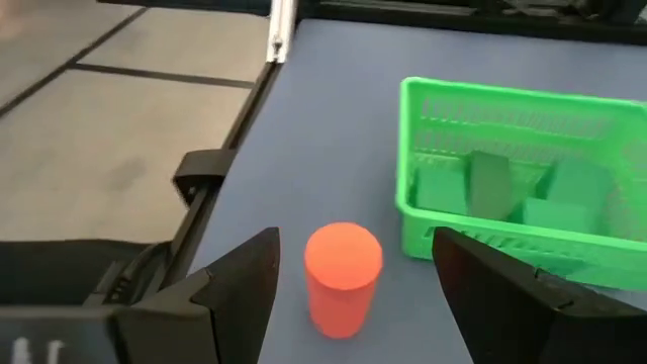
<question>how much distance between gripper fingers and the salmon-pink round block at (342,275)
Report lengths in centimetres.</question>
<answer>1.8</answer>
